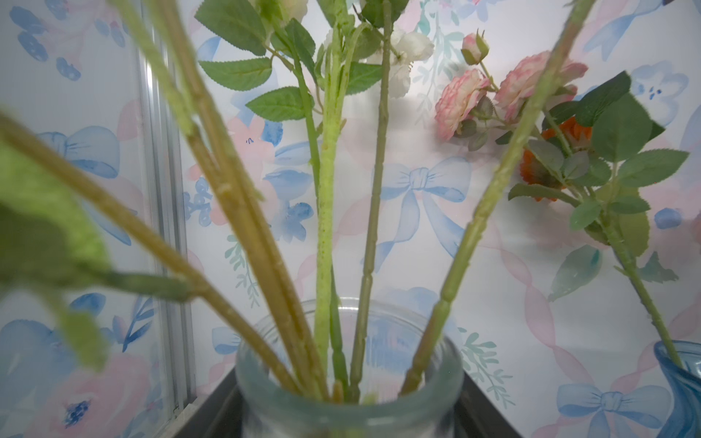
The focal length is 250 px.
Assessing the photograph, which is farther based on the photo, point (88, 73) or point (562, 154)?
point (88, 73)

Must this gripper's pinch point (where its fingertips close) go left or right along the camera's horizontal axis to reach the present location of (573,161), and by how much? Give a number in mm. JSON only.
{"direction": "right", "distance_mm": 228}

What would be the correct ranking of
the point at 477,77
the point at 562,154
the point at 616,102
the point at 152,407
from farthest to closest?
the point at 152,407, the point at 477,77, the point at 562,154, the point at 616,102

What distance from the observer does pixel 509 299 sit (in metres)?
0.364

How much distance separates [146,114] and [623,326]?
75.5 centimetres

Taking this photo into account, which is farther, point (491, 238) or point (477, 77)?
point (491, 238)

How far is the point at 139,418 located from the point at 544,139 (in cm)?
67.8

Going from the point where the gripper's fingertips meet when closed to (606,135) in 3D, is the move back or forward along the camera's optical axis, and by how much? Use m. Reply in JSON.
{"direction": "forward", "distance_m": 0.125}

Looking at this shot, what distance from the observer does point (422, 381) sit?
80 millimetres

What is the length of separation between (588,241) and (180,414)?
67.0 centimetres

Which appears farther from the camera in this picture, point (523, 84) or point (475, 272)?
point (475, 272)

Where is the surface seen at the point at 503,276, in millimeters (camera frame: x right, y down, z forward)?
(235, 71, 361)

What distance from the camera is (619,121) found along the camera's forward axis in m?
0.209

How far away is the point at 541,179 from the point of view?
0.310 metres

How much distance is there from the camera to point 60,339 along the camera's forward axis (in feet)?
0.942

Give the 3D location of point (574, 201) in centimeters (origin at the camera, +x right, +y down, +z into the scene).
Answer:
(24.9, -2.4, 26.5)

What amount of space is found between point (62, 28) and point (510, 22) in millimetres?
544

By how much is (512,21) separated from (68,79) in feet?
1.812

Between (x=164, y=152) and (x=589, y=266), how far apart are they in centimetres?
65.2

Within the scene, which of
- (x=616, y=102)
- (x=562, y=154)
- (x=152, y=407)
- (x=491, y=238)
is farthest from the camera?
(x=152, y=407)

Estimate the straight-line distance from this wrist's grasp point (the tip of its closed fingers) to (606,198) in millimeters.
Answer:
300

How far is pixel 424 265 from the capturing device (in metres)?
0.376

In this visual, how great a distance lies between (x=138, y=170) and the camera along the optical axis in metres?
0.370

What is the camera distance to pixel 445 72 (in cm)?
34.1

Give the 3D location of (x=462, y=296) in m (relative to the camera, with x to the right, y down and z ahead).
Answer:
(0.180, 0.102, 0.373)

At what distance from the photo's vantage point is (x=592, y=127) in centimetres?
24.2

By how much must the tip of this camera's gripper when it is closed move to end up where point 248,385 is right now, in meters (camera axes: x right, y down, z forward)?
(-0.023, -0.013, -0.032)
